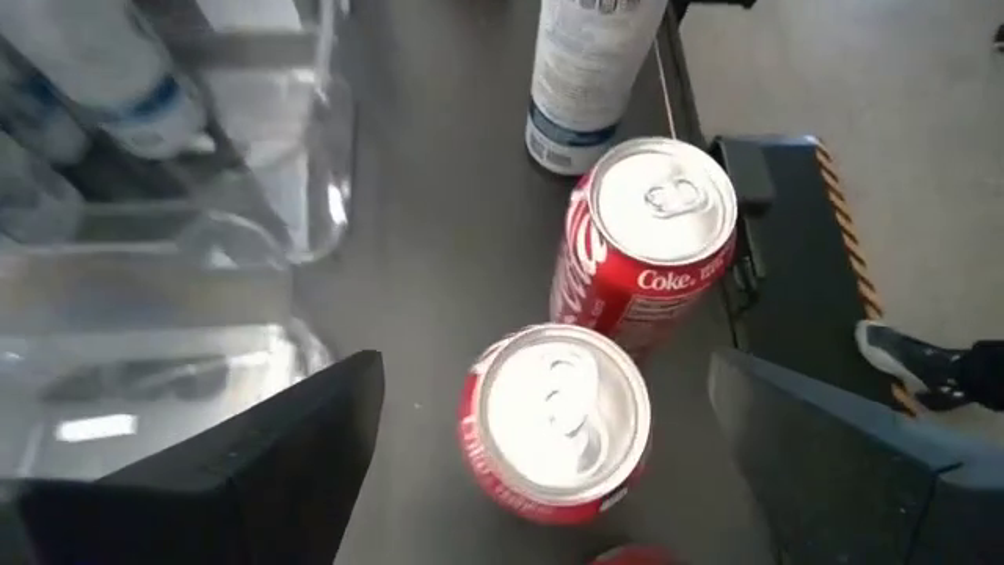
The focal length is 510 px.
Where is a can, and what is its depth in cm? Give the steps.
Pixel: (556, 410)
Edges: (546, 523), (562, 325)
Span in the image = sqrt((562 - 546)**2 + (523 - 325)**2) = 199 px
Real span ~ 6.2 cm
Distance from the camera = focal length * real span / span in the image = 510 * 6.2 / 199 = 15.9 cm
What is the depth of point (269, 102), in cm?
34.7
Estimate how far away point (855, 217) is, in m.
1.31
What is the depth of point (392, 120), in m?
0.35
